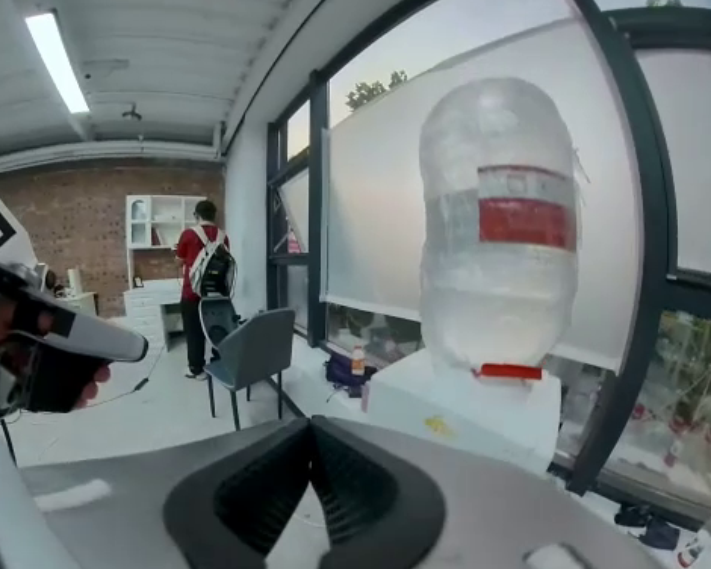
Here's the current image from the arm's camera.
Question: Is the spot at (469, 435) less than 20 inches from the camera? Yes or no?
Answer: yes

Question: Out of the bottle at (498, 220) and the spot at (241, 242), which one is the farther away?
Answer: the spot at (241, 242)

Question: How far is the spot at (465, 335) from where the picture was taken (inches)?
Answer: 13.0 inches

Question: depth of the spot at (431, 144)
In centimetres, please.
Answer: 36.2 centimetres

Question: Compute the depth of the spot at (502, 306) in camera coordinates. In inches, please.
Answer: 11.3 inches

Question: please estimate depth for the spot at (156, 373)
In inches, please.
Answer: 62.2 inches

